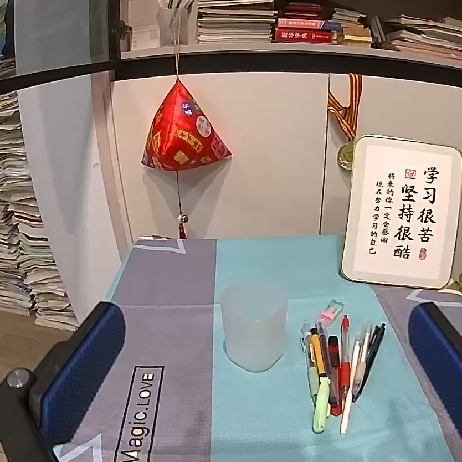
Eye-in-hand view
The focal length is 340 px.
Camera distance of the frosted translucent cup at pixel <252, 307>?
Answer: 38.4 centimeters
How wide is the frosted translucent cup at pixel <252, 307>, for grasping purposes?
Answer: 6.9 centimeters
